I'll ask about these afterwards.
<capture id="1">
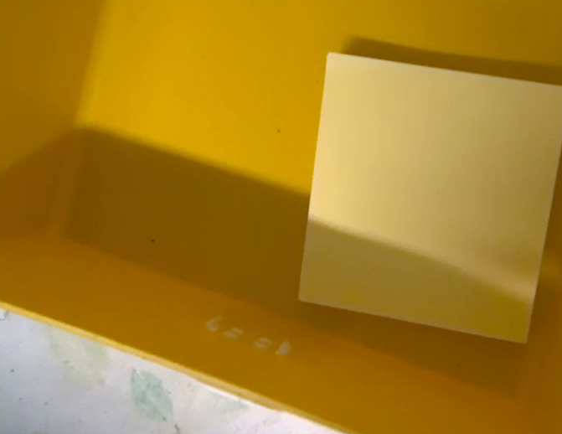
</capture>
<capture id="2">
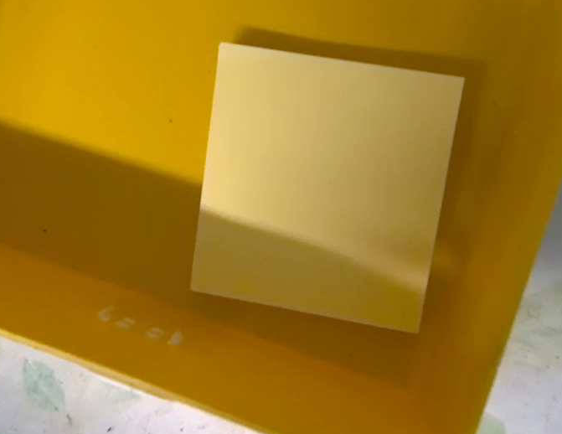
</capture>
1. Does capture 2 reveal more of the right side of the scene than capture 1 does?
yes
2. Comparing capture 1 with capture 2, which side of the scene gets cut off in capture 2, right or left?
left
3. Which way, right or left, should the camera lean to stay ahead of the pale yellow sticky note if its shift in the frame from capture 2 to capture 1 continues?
right
